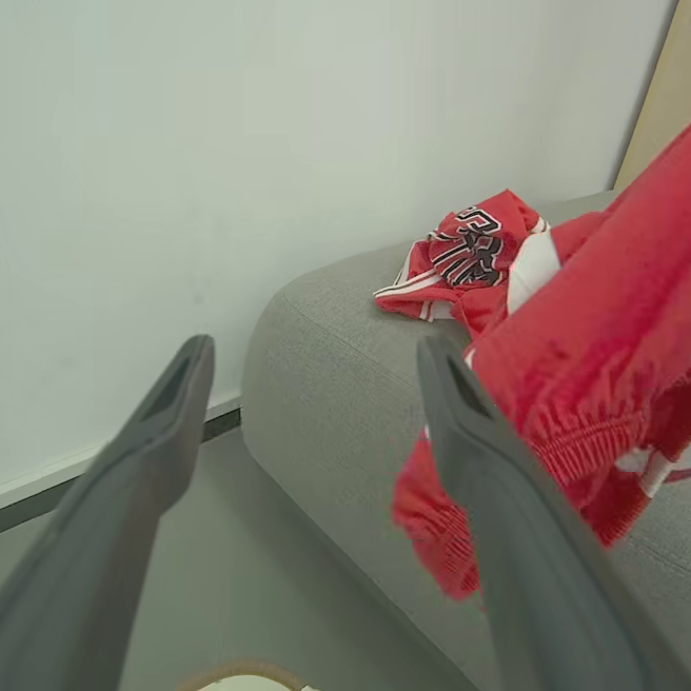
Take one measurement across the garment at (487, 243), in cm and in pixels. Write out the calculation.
Real size: about 14.1 cm
Endpoints: (427, 321), (521, 200)
Size in pixels = sqrt((521 - 427)^2 + (321 - 200)^2) = 153 px
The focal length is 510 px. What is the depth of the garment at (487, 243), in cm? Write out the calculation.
Depth = focal length * real size / size in pixels = 510 * 14.1 / 153 = 47.0 cm
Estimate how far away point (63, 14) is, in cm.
43.4
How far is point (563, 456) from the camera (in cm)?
17.1
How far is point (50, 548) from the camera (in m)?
0.065
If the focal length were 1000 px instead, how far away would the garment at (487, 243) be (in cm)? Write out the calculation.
Depth = focal length * real size / size in pixels = 1000 * 14.1 / 153 = 92.2 cm
